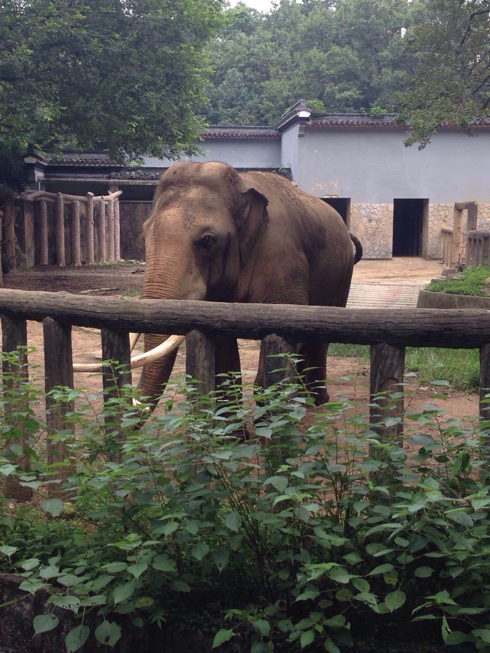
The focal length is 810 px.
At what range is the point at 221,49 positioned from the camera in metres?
40.9

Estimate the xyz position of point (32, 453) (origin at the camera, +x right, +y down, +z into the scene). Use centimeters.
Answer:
(-80, 48, 308)

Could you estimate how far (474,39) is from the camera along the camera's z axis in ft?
40.5

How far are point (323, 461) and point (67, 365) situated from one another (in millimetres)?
1380

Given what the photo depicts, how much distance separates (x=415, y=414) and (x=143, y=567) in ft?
3.20

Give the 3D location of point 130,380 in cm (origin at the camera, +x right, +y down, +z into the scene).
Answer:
(-51, 24, 362)

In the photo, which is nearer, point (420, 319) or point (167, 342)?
point (420, 319)

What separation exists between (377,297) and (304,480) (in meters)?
12.3

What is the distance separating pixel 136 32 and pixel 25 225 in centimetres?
586

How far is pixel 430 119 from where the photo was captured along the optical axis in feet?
39.9

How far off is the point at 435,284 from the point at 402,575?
31.7ft

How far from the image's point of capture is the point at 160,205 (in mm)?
5172

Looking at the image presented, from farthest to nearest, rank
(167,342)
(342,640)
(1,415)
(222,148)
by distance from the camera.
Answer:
(222,148)
(167,342)
(1,415)
(342,640)

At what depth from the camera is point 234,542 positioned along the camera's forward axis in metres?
2.52

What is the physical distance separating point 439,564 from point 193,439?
39.2 inches

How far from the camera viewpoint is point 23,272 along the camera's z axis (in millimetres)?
16906

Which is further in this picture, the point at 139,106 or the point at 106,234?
the point at 106,234

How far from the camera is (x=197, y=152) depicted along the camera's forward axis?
2569 cm

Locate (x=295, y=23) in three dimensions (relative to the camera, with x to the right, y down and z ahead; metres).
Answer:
(2.76, -16.61, 44.53)

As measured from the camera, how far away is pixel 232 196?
5383mm

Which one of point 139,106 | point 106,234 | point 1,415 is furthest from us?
point 106,234

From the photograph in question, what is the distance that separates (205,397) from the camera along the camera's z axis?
271 cm
